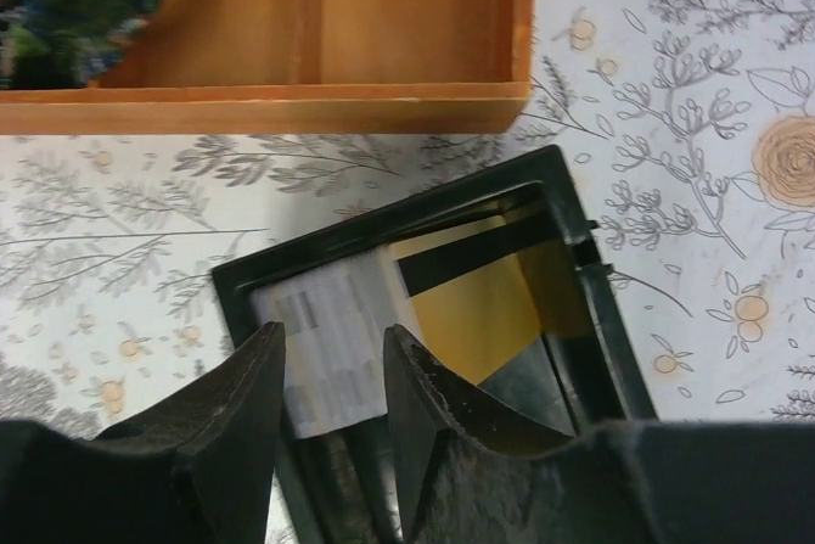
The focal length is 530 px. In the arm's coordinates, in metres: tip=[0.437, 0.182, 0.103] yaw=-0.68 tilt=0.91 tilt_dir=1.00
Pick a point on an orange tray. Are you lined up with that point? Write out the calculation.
Orange tray: pixel (181, 107)
Where the gripper would land if lowered straight down: (344, 330)
Error right in the picture ≈ -0.070 m
Error up in the picture ≈ 0.088 m
Picture right, in the arm's axes = (cos(yaw), sin(yaw)) = (cos(-0.68), sin(-0.68)) = (0.778, -0.629)
Picture up, in the arm's axes = (-sin(yaw), cos(yaw)) = (0.629, 0.778)
Move = error right * picture right + error up * picture up = -0.070 * (0.778, -0.629) + 0.088 * (0.629, 0.778) = (0.001, 0.112) m
Target = tip + move = (0.437, 0.182) + (0.001, 0.112) = (0.438, 0.294) m
Length of the move = sqrt(0.001^2 + 0.112^2) = 0.112 m
Lined up (within 0.02 m)? 0.112 >= 0.02, so no
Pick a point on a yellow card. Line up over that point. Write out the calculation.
Yellow card: pixel (479, 310)
Where the gripper would land if lowered straight down: (344, 330)
Error right in the picture ≈ 0.047 m
Error up in the picture ≈ 0.005 m
Picture right, in the arm's axes = (cos(yaw), sin(yaw)) = (cos(-0.68), sin(-0.68)) = (0.778, -0.629)
Picture up, in the arm's axes = (-sin(yaw), cos(yaw)) = (0.629, 0.778)
Move = error right * picture right + error up * picture up = 0.047 * (0.778, -0.629) + 0.005 * (0.629, 0.778) = (0.040, -0.026) m
Target = tip + move = (0.437, 0.182) + (0.040, -0.026) = (0.477, 0.156) m
Length of the move = sqrt(0.040^2 + (-0.026)^2) = 0.048 m
Already lined up (within 0.02 m)? 0.048 >= 0.02, so no
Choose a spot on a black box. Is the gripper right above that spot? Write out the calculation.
Black box: pixel (386, 222)
Where the gripper would land if lowered straight down: (344, 330)
Error right in the picture ≈ 0.014 m
Error up in the picture ≈ 0.035 m
Picture right, in the arm's axes = (cos(yaw), sin(yaw)) = (cos(-0.68), sin(-0.68)) = (0.778, -0.629)
Picture up, in the arm's axes = (-sin(yaw), cos(yaw)) = (0.629, 0.778)
Move = error right * picture right + error up * picture up = 0.014 * (0.778, -0.629) + 0.035 * (0.629, 0.778) = (0.033, 0.018) m
Target = tip + move = (0.437, 0.182) + (0.033, 0.018) = (0.470, 0.200) m
Length of the move = sqrt(0.033^2 + 0.018^2) = 0.038 m
Lined up (within 0.02 m)? 0.038 >= 0.02, so no
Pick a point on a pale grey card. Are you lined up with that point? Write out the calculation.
Pale grey card: pixel (326, 302)
Where the gripper would land if lowered straight down: (344, 330)
Error right in the picture ≈ -0.005 m
Error up in the picture ≈ 0.010 m
Picture right, in the arm's axes = (cos(yaw), sin(yaw)) = (cos(-0.68), sin(-0.68)) = (0.778, -0.629)
Picture up, in the arm's axes = (-sin(yaw), cos(yaw)) = (0.629, 0.778)
Move = error right * picture right + error up * picture up = -0.005 * (0.778, -0.629) + 0.010 * (0.629, 0.778) = (0.002, 0.011) m
Target = tip + move = (0.437, 0.182) + (0.002, 0.011) = (0.439, 0.193) m
Length of the move = sqrt(0.002^2 + 0.011^2) = 0.011 m
Lined up (within 0.02 m)? 0.011 < 0.02, so yes
